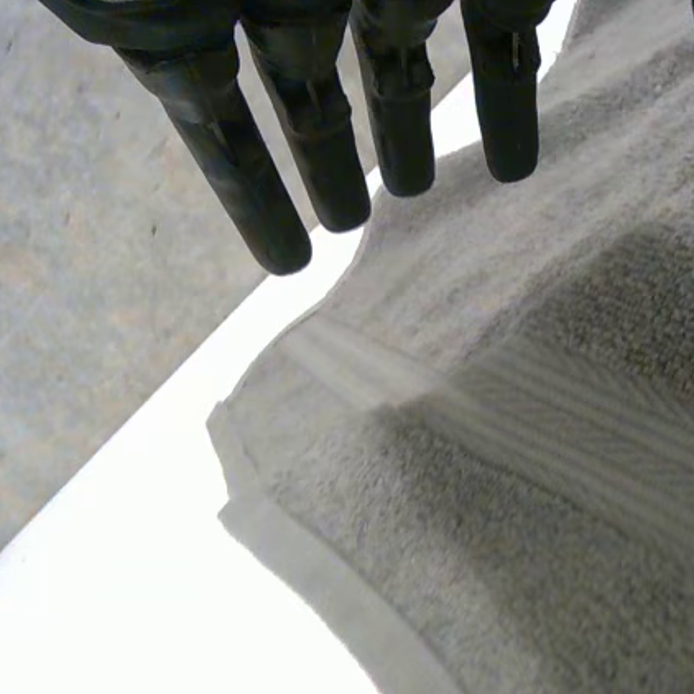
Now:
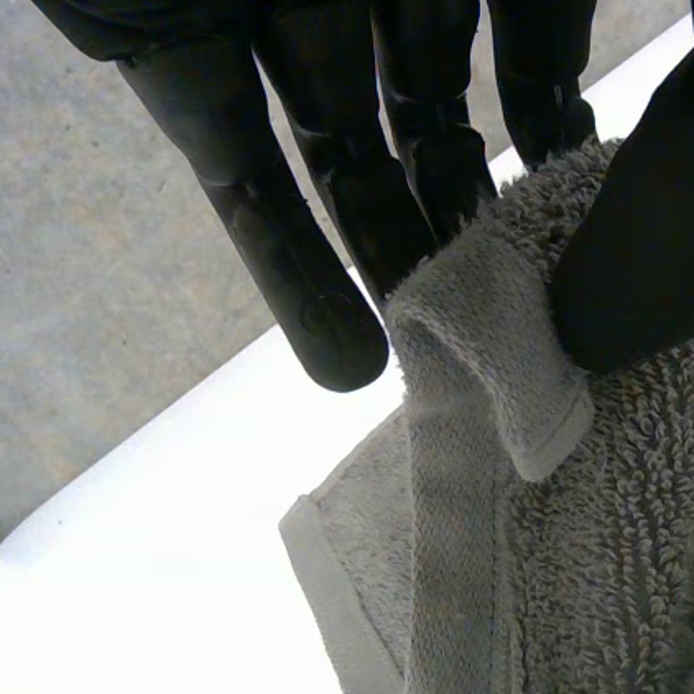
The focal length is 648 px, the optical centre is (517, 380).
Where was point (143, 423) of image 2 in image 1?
[94, 452]
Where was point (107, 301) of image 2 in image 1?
[34, 340]
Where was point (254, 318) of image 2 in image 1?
[185, 334]
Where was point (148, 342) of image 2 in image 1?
[84, 374]
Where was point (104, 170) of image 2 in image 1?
[4, 211]
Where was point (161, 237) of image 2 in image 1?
[77, 270]
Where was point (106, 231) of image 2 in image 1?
[19, 271]
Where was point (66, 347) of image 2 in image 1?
[1, 391]
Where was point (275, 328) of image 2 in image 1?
[207, 341]
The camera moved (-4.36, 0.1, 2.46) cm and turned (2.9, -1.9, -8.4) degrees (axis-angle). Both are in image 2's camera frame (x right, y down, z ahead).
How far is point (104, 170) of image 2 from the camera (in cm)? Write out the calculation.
In image 1: (4, 211)
Lens distortion: small
With the camera's turn undone = (4, 211) rotated by (-2.9, 1.9, 8.4) degrees = (71, 181)
Disparity in x = 71 - 104 = -33 px
Pixels from centre = 71 - 517 = -446 px
Depth = (focal length * move right - pixels from centre * move ahead) / disparity = (648 * (-4.36) - (-446) * 2.46) / (-33) = (-2825.28 - (-1097.16)) / (-33) = -1728.12 / (-33) = 52.4 cm
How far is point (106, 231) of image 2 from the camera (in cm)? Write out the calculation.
In image 1: (19, 271)
Lens distortion: too large to triangulate
Depth ≈ 53.9 cm
